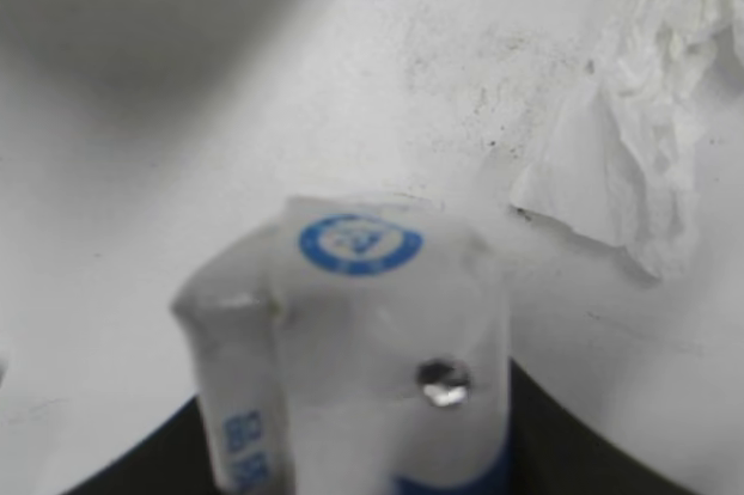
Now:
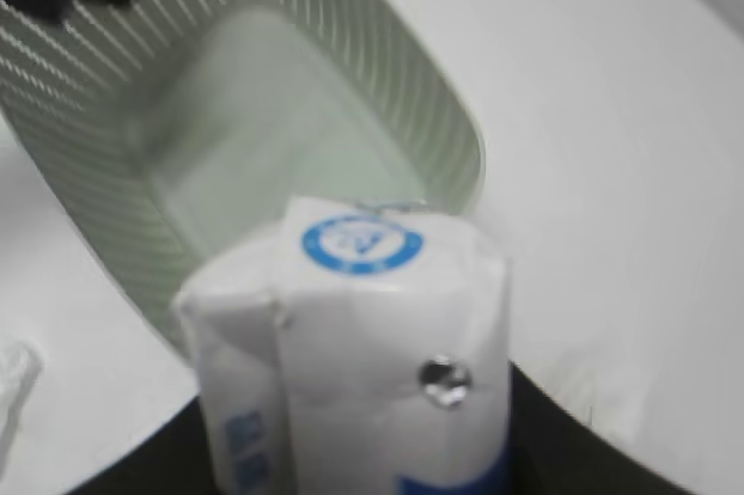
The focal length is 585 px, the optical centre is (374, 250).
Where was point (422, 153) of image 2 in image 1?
out of view
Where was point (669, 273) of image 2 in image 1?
out of view
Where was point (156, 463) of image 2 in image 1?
on the gripper
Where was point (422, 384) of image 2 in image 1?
moved
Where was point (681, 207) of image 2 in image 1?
out of view
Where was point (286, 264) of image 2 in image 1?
moved
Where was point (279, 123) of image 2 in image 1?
out of view
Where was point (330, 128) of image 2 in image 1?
out of view
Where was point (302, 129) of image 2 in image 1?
out of view
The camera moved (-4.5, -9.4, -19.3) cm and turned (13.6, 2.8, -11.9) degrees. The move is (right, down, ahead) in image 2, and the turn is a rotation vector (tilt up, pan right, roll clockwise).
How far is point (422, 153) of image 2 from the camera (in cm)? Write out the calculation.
Same point in image 1: out of view, so can't triangulate
Estimated depth ≈ 36.7 cm
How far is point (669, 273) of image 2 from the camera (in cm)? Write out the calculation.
Same point in image 1: out of view, so can't triangulate
Estimated depth ≈ 35.7 cm
